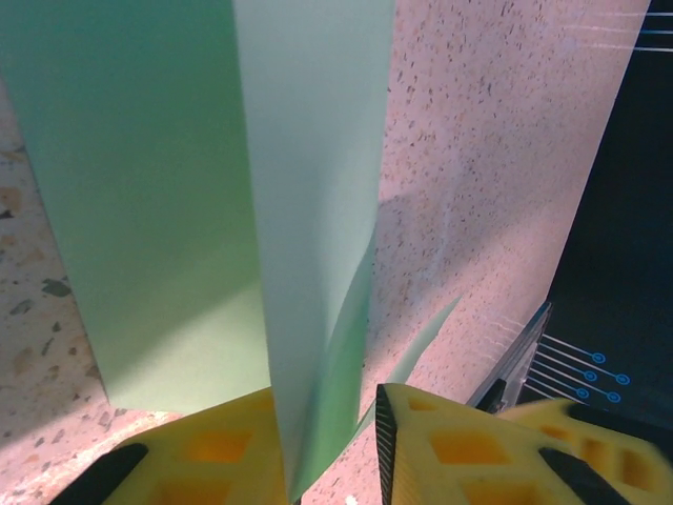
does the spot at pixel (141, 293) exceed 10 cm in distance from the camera no
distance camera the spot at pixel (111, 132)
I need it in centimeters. It's about 7 cm away.
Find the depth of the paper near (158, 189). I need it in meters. 0.08 m, roughly.
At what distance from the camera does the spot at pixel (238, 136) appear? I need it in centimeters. Maybe 9 cm.
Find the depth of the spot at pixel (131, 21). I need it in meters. 0.07 m or so.
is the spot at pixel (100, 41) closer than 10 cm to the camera yes
